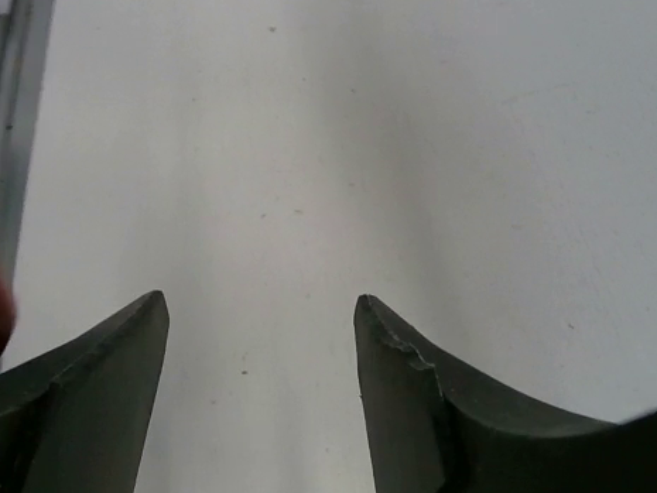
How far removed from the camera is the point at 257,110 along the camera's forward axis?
44.5cm

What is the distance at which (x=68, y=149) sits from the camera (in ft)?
1.40

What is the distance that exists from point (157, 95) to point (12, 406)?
16.72 inches

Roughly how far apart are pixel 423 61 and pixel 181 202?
236 millimetres

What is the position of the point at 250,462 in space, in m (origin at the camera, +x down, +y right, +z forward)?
(0.121, -0.044, 0.307)

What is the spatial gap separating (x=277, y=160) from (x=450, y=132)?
5.26 inches

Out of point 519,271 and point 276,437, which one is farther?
point 519,271

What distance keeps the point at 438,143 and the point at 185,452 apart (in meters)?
0.28

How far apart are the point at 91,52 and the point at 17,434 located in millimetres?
496

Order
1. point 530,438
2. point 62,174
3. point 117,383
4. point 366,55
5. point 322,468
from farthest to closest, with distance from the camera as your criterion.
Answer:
point 366,55 > point 62,174 > point 322,468 > point 117,383 > point 530,438

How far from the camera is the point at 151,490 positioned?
0.30 m

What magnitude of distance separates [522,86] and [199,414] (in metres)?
0.35

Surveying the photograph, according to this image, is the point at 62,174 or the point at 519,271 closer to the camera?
the point at 519,271

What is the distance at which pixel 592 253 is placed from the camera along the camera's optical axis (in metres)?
0.38

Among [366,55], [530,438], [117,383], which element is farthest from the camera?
[366,55]

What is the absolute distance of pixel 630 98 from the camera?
1.470 feet

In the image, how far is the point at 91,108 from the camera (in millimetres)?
448

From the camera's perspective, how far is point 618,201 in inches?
15.68

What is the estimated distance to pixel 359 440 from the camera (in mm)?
315

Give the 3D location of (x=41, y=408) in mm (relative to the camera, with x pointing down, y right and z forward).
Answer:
(23, -40, 73)

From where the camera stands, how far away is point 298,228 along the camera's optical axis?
387 millimetres

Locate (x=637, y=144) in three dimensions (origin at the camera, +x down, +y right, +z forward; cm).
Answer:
(-7.5, 22.7, 42.4)

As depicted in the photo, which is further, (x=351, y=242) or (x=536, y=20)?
(x=536, y=20)
